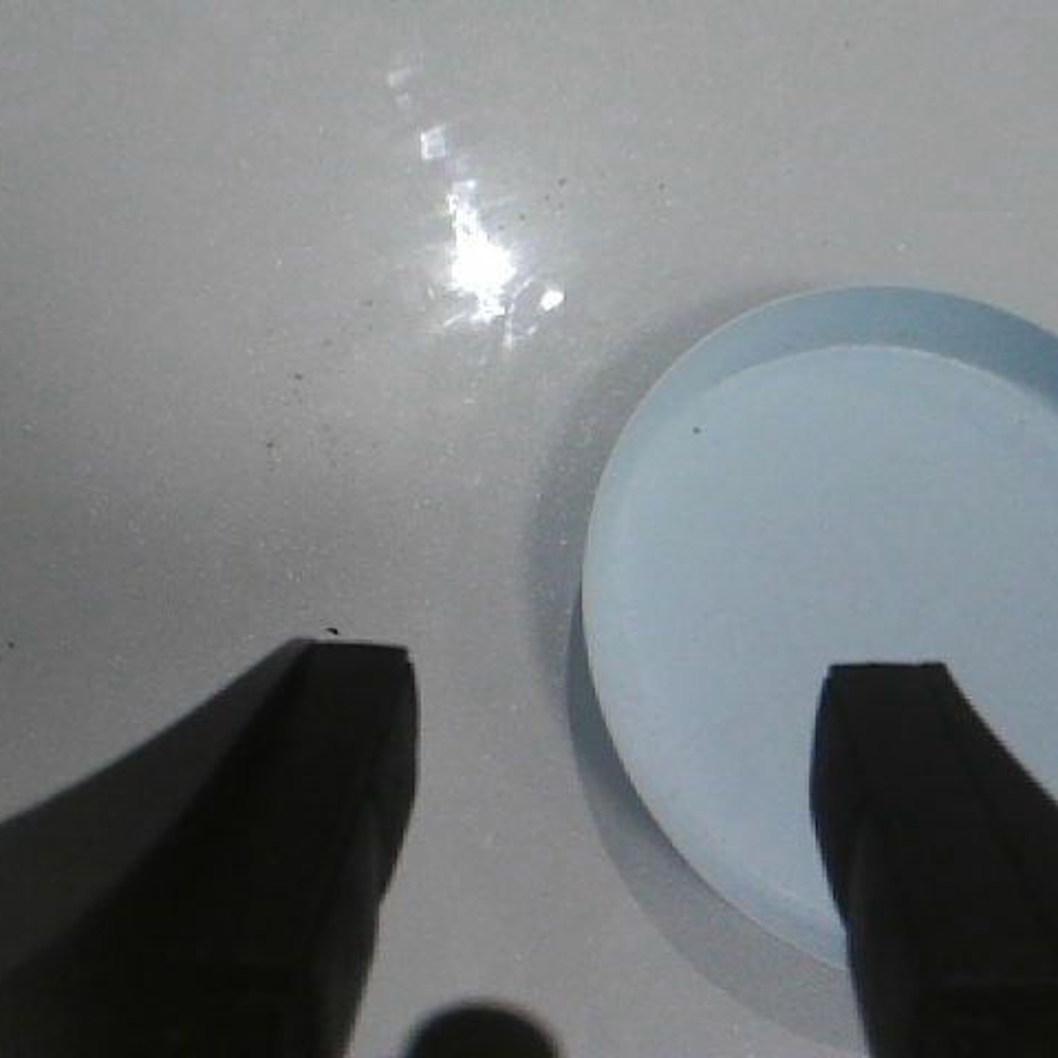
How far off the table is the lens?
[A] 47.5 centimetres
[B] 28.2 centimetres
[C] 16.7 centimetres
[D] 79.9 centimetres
B
